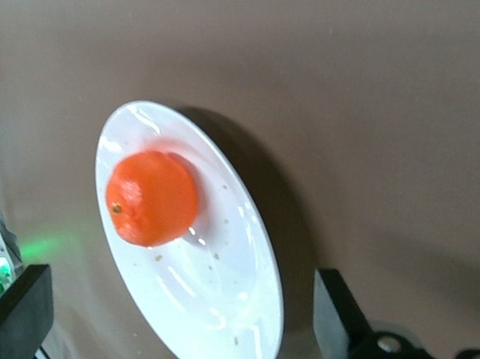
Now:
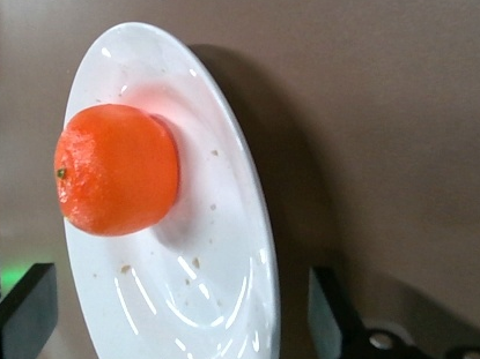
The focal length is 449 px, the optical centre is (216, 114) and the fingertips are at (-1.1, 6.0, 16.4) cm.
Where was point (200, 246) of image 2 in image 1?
[218, 245]
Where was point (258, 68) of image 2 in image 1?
[249, 134]
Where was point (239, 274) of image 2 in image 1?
[250, 265]
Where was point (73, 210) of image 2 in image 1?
[128, 233]
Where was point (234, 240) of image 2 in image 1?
[244, 244]
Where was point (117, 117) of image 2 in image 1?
[152, 167]
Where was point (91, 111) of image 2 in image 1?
[131, 162]
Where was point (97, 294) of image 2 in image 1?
[139, 277]
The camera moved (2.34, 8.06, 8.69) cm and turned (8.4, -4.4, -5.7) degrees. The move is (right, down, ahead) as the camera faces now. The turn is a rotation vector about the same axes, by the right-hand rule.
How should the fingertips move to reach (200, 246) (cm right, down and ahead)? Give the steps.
In image 1: (218, 245)
Lens distortion: small
With the camera's turn undone = (218, 245) rotated by (-8.4, 4.4, 5.7) degrees = (236, 322)
Disparity in y = 322 - 246 = 76 px
Pixels from centre = 322 - 114 = 208 px
Depth = (focal length * move down - pixels from centre * move ahead) / disparity = (449 * 8.06 - 208 * 8.69) / 76 = (3618.94 - 1807.52) / 76 = 1811.42 / 76 = 23.8 cm
Right of the camera = (x - centre x) * depth / focal length = (200 - 216) * 23.8 / 449 = -0.8 cm
Down from the camera = (y - centre y) * depth / focal length = (246 - 114) * 23.8 / 449 = 7.0 cm
Offset = (right, down, depth) - fingertips = (-0.8, 7.0, 23.8) - (-1.1, 6.0, 16.4) = (0.3, 1.0, 7.4) cm
Between the fingers? no
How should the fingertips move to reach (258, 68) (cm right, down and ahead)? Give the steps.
In image 1: (249, 134)
Lens distortion: small
With the camera's turn undone = (249, 134) rotated by (-8.4, 4.4, 5.7) degrees = (279, 206)
Disparity in y = 206 - 68 = 138 px
Pixels from centre = 206 - 114 = 92 px
Depth = (focal length * move down - pixels from centre * move ahead) / disparity = (449 * 8.06 - 92 * 8.69) / 138 = (3618.94 - 799.48) / 138 = 2819.46 / 138 = 20.4 cm
Right of the camera = (x - centre x) * depth / focal length = (258 - 216) * 20.4 / 449 = 1.9 cm
Down from the camera = (y - centre y) * depth / focal length = (68 - 114) * 20.4 / 449 = -2.1 cm
Offset = (right, down, depth) - fingertips = (1.9, -2.1, 20.4) - (-1.1, 6.0, 16.4) = (3.0, -8.1, 4.0) cm
Between the fingers? no
